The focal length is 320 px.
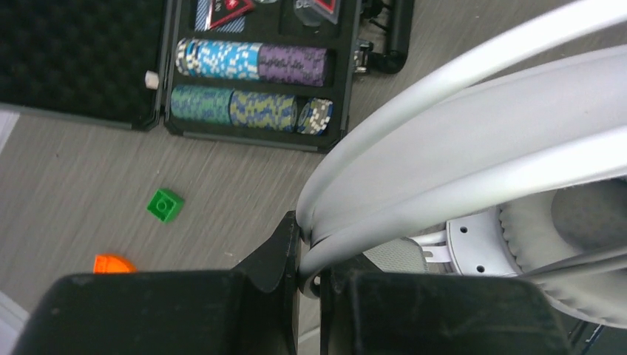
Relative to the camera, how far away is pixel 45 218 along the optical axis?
1.479ft

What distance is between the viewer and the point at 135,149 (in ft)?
1.406

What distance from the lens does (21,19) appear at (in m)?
0.301

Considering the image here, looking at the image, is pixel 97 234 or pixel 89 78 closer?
pixel 89 78

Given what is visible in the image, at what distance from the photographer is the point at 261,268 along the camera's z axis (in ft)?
0.264

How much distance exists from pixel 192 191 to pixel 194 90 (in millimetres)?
136

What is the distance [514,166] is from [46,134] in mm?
573

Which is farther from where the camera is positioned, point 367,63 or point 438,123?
point 367,63

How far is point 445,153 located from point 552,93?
3.0 cm

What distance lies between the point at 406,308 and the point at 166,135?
44.6 cm

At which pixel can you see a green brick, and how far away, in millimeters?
(164,205), 404 millimeters

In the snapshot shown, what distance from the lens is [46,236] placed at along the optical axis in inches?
17.75

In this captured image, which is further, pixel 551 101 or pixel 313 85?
pixel 313 85

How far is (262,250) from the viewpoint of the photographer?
95mm

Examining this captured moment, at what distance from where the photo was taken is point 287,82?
34.1cm

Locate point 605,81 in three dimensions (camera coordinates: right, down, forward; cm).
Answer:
(7.0, -2.3, 7.5)

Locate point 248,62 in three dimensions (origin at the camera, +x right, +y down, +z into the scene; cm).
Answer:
(-6.8, -12.2, 33.2)

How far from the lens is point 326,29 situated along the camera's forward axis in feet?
1.140
